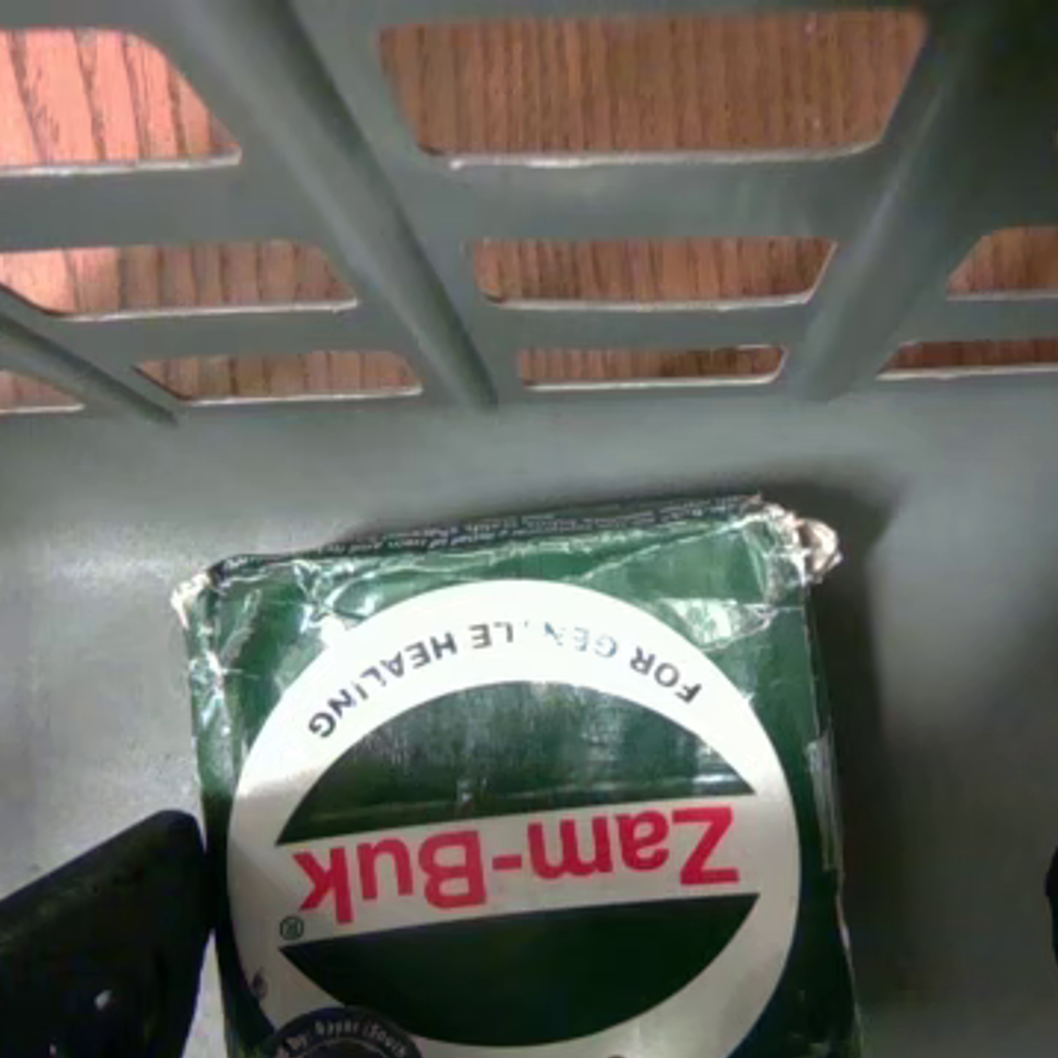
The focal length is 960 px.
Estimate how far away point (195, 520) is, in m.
0.12
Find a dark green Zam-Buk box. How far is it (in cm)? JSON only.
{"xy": [514, 750], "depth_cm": 9.3}
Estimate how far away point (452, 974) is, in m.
0.09
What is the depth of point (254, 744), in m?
0.10
